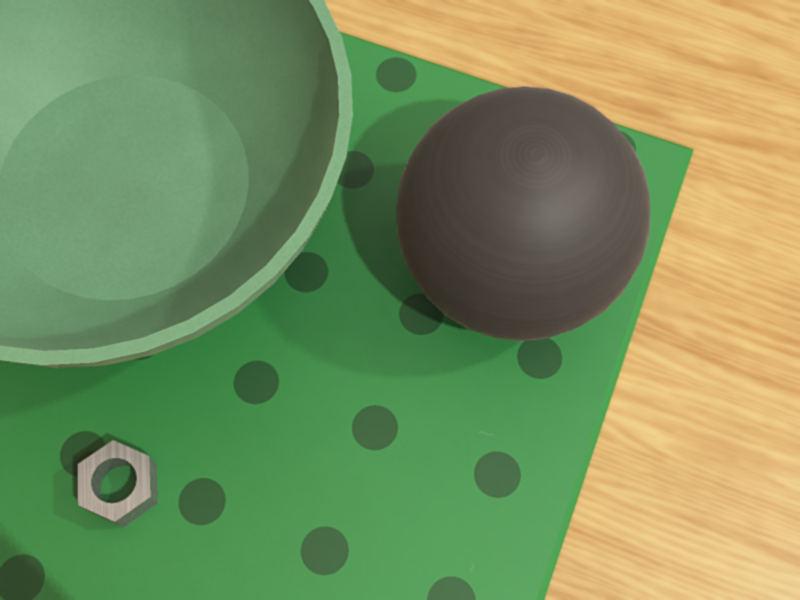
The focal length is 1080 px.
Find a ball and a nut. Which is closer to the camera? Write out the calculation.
Ball: pixel (523, 213), depth ≈ 21.5 cm
Nut: pixel (96, 475), depth ≈ 24.5 cm
Compare the depths: 21.5 < 24.5
Closer: ball
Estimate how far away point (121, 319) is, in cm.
25.4
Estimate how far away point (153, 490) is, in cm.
24.5
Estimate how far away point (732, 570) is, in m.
0.914
